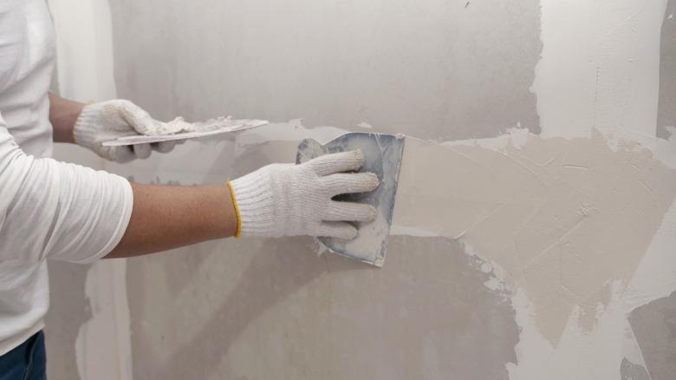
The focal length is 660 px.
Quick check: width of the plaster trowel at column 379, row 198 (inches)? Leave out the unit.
7.4

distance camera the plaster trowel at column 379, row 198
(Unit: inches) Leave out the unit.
37.0

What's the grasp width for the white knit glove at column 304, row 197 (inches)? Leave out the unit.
3.7

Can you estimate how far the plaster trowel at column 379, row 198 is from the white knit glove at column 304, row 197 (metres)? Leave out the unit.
0.113

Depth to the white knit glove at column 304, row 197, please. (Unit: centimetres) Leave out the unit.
89.4

